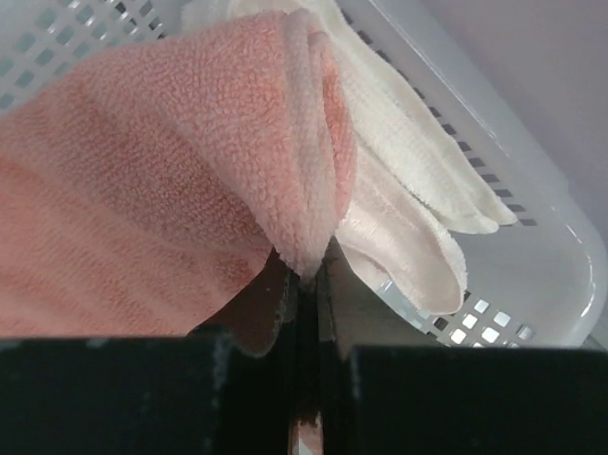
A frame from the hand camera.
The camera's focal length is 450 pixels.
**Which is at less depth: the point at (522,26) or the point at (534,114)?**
the point at (522,26)

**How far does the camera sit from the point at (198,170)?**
15.6cm

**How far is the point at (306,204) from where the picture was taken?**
12.5cm

